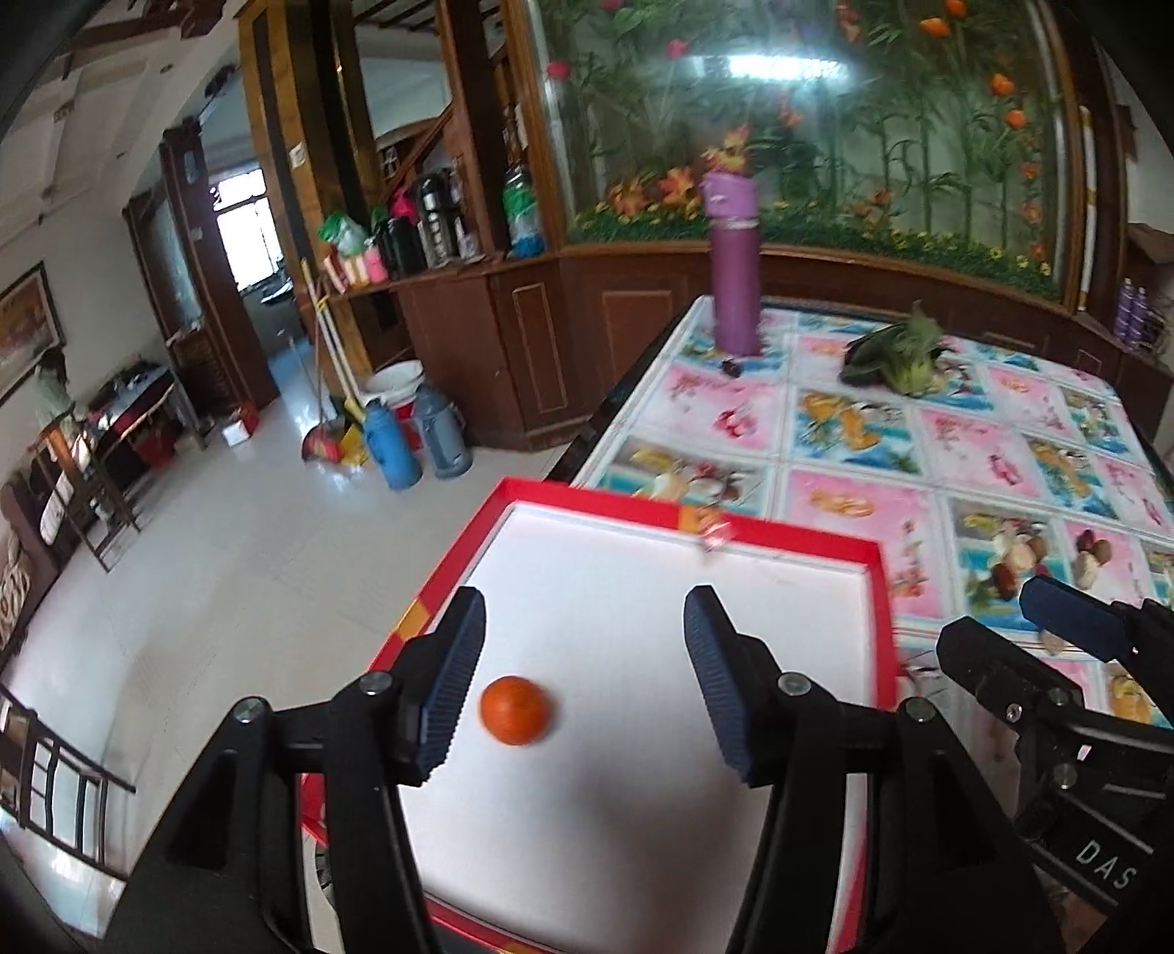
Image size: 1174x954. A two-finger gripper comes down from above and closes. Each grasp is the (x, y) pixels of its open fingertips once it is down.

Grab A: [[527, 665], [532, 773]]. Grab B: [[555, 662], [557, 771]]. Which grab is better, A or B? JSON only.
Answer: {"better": "A", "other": "slips"}

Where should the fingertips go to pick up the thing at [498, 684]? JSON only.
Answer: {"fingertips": [[470, 743], [564, 691]]}

